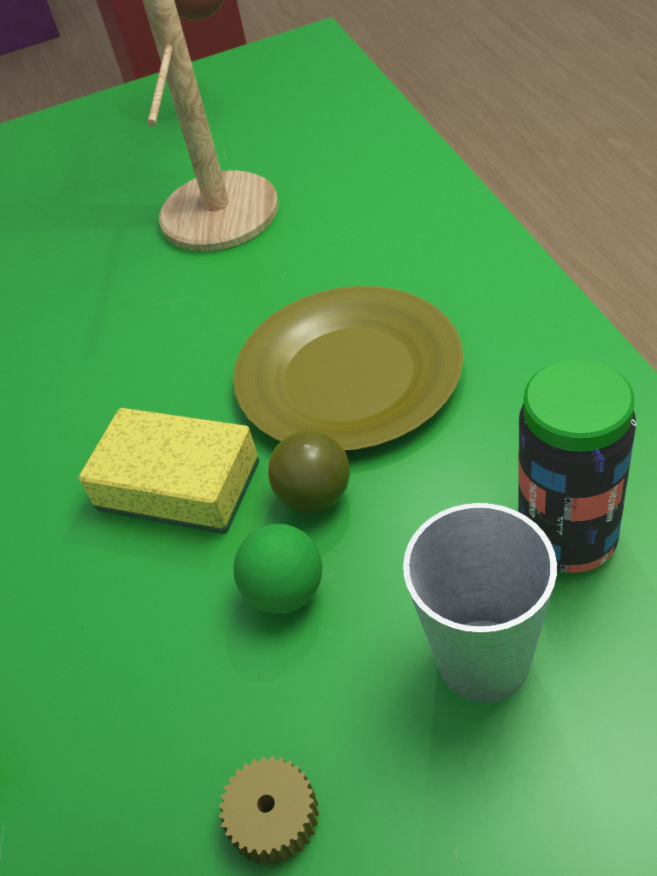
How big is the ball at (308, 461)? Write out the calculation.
Real size ≈ 5.5 cm
Edges: (308, 430), (308, 511)
Size in pixels = 511 − 430 = 81 px
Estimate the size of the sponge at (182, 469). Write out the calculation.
Real size ≈ 11.4 cm
Edges: (92, 453), (249, 482)
Size in pixels = √((249 − 92)² + (482 − 453)²) = 160 px
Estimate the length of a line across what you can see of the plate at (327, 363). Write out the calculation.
Real size ≈ 18.0 cm
Edges: (239, 351), (457, 381)
Size in pixels = √((457 − 239)² + (381 − 351)²) = 220 px
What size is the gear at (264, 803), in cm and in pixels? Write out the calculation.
Real size ≈ 5.4 cm
Edges: (245, 764), (292, 857)
Size in pixels = √((292 − 245)² + (857 − 764)²) = 104 px
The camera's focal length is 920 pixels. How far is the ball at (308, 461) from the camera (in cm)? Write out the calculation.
Distance = focal length × real size / size in pixels = 920 × 5.5 / 81 = 62.5 cm
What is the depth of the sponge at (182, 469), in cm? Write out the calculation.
Distance = focal length × real size / size in pixels = 920 × 11.4 / 160 = 65.5 cm
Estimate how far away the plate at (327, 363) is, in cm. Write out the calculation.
Distance = focal length × real size / size in pixels = 920 × 18.0 / 220 = 75.3 cm
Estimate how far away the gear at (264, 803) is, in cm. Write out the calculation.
Distance = focal length × real size / size in pixels = 920 × 5.4 / 104 = 47.8 cm
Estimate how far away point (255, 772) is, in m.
0.511
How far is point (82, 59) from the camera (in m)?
2.572
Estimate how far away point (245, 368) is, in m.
0.734
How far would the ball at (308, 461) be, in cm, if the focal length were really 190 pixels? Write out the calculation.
Distance = focal length × real size / size in pixels = 190 × 5.5 / 81 = 12.9 cm
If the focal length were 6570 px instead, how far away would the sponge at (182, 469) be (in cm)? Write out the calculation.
Distance = focal length × real size / size in pixels = 6570 × 11.4 / 160 = 468.1 cm
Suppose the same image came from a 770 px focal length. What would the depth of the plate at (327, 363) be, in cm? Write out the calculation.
Distance = focal length × real size / size in pixels = 770 × 18.0 / 220 = 63.0 cm
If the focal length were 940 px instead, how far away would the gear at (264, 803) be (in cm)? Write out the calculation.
Distance = focal length × real size / size in pixels = 940 × 5.4 / 104 = 48.8 cm
